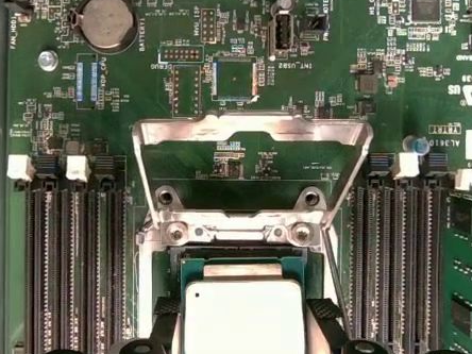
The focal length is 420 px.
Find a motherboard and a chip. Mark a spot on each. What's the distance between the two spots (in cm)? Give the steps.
Motherboard: at (421, 64), depth ≈ 16.2 cm
Chip: at (426, 3), depth ≈ 16.1 cm
Offset across the image ≈ 2.3 cm
Depth offset = 16.2 − 16.1 = 0.1 cm
Straight-line distance = √(offset across the image² + depth offset²) = √(2.3² + 0.1²) = 2.3 cm
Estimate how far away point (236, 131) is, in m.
0.16
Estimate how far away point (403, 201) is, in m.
0.16
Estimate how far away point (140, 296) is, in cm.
16.0
